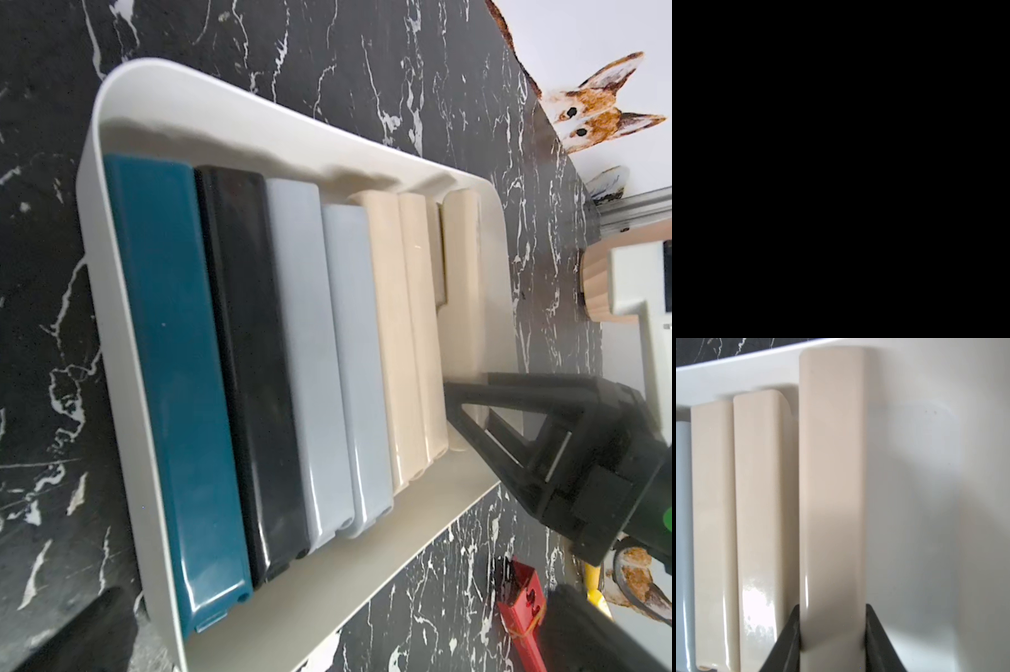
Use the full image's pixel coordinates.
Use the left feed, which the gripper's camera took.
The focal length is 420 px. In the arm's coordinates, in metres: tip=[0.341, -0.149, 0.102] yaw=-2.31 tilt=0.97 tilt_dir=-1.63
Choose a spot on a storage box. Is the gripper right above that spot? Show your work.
Storage box: at (274, 656)
Where the gripper would land: (208, 552)
Offset right in the picture ≈ 0.026 m
Offset up in the picture ≈ -0.039 m
Picture right, in the arm's axes = (cos(yaw), sin(yaw)) = (cos(-2.31), sin(-2.31)) = (-0.674, -0.739)
Picture up, in the arm's axes = (-sin(yaw), cos(yaw)) = (0.739, -0.674)
Move = offset right · picture right + offset up · picture up = 0.026 · (-0.674, -0.739) + (-0.039) · (0.739, -0.674) = (-0.046, 0.007) m
Target = tip + move = (0.341, -0.149) + (-0.046, 0.007) = (0.295, -0.142) m
Distance to move = √((-0.046)² + 0.007²) = 0.047 m
Lined up (within 0.02 m)? 0.047 ≥ 0.02, so no
